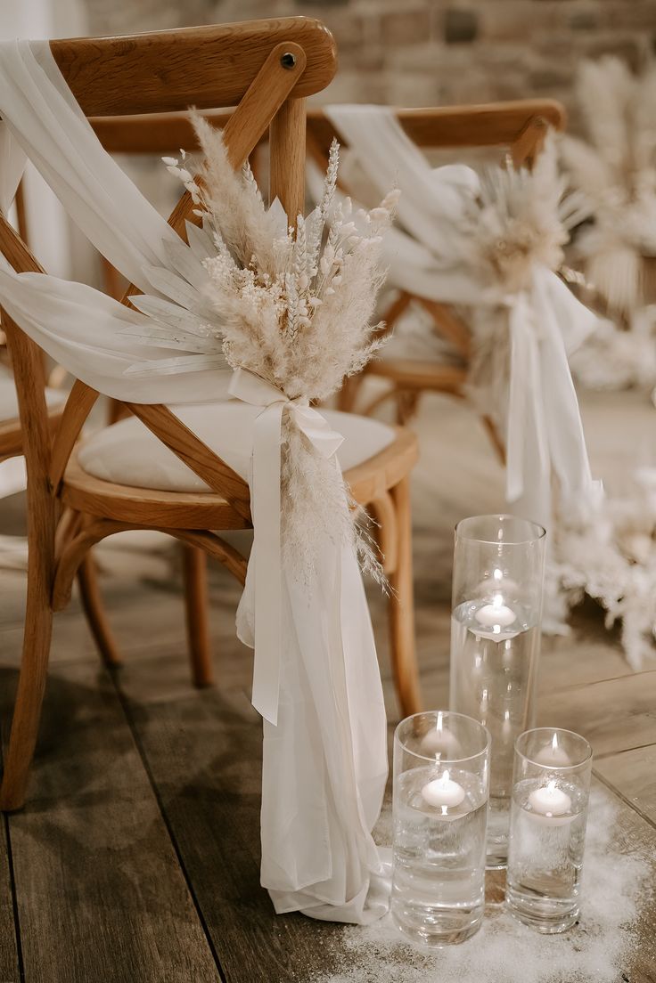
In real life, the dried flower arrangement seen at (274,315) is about 0.5 m long.
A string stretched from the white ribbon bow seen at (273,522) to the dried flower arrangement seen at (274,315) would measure 0.2 m.
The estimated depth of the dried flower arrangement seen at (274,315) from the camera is 1.5 m.
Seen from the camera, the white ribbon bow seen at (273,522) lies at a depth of 1.6 m.
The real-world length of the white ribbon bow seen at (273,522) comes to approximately 0.4 m.
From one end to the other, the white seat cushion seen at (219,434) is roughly 0.4 m.
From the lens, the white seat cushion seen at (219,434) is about 1.8 m away.
